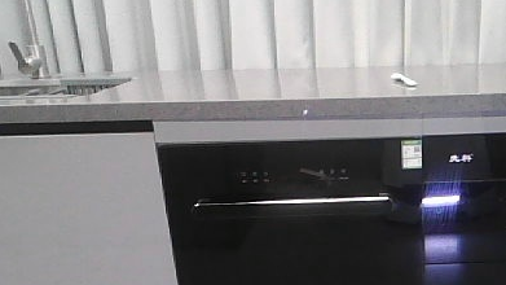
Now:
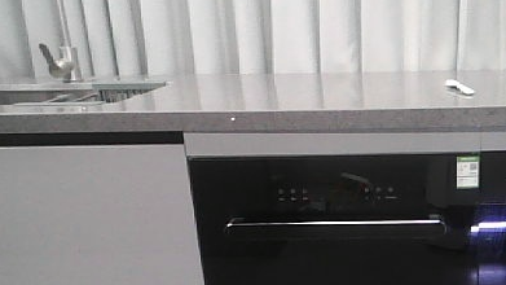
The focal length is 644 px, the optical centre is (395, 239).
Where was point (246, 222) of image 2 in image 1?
[213, 202]
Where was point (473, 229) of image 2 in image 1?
[419, 205]
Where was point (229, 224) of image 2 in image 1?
[197, 205]
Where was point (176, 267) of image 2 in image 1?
[148, 246]
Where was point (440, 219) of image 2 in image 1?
[389, 196]
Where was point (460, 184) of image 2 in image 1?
[405, 165]
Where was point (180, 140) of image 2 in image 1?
[150, 128]
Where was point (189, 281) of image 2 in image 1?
[160, 259]
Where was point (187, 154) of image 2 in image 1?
[156, 141]
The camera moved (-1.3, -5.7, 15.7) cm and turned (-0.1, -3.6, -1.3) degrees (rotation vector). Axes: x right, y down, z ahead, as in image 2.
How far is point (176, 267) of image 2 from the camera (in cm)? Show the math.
Same point in image 1: (148, 246)
Lens distortion: small
With the camera's turn undone = (148, 246) rotated by (0.1, 3.6, 1.3) degrees = (193, 240)
Parallax in y = 240 - 267 = -27 px
Pixels from centre = 240 - 239 = 1 px
Depth = (focal length · move down - pixels from centre · move ahead) / parallax = (644 · (-5.7) - 1 · 15.7) / (-27) = (-3670.8 - 15.7) / (-27) = -3686.5 / (-27) = 136.5 cm
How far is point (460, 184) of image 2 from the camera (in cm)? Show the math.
Same point in image 1: (405, 165)
Lens distortion: small
With the camera's turn undone = (405, 165) rotated by (0.1, 3.6, 1.3) degrees = (447, 164)
Parallax in y = 164 - 184 = -20 px
Pixels from centre = 164 - 239 = -75 px
Depth = (focal length · move down - pixels from centre · move ahead) / parallax = (644 · (-5.7) - (-75) · 15.7) / (-20) = (-3670.8 - (-1177.5)) / (-20) = -2493.3 / (-20) = 124.7 cm
